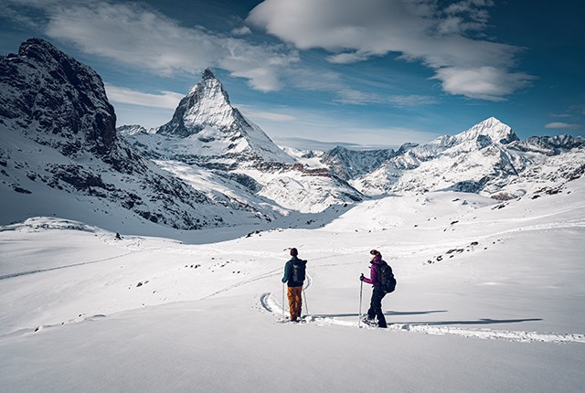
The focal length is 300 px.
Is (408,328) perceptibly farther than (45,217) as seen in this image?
No

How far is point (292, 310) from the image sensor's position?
9992 mm

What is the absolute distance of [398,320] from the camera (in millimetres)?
9734

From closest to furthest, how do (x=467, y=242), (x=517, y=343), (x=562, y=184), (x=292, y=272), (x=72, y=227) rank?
(x=517, y=343)
(x=292, y=272)
(x=467, y=242)
(x=562, y=184)
(x=72, y=227)

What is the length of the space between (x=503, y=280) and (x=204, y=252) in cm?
2905

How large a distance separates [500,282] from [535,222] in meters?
17.7

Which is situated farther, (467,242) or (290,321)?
(467,242)

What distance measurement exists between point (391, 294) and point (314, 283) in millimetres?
5894

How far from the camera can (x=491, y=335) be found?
7.45 metres

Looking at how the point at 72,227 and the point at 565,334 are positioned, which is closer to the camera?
the point at 565,334

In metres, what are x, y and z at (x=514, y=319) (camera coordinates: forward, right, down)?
(8.70, 6.44, 3.57)

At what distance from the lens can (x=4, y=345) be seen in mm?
6664

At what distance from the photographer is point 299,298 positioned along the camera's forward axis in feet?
33.4

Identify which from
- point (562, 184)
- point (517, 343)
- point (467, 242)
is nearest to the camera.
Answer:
point (517, 343)

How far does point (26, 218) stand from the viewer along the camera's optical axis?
231 feet

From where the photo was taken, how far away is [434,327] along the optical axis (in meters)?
8.45

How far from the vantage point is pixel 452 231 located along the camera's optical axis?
108 feet

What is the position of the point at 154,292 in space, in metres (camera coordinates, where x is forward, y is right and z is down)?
(22.22, -10.22, 7.10)

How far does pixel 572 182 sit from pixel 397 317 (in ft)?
156

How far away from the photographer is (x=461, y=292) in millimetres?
13359

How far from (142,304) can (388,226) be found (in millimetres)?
55974

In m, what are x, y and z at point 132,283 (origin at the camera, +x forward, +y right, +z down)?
(25.12, -13.40, 7.33)

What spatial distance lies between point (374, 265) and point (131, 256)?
112ft
